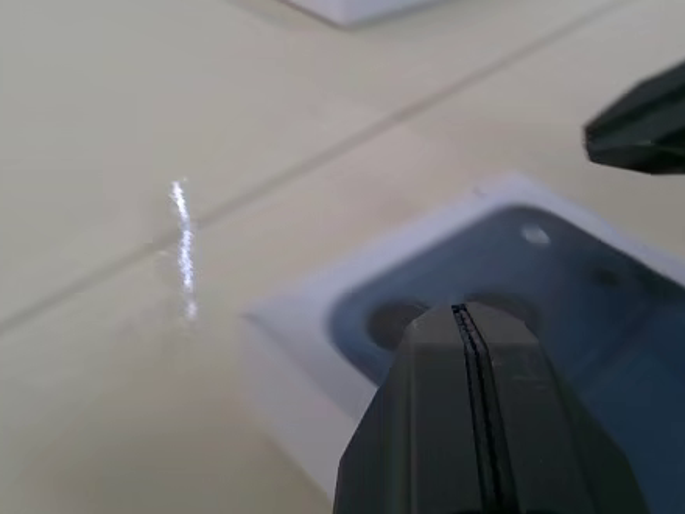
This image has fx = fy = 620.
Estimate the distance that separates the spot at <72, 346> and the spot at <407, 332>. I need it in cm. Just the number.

10.9

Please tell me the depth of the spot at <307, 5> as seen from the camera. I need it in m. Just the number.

0.315

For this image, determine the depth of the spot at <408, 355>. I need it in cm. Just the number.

7.4

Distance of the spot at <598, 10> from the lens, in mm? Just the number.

339

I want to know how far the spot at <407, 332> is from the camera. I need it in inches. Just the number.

3.2

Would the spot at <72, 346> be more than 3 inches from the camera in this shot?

yes

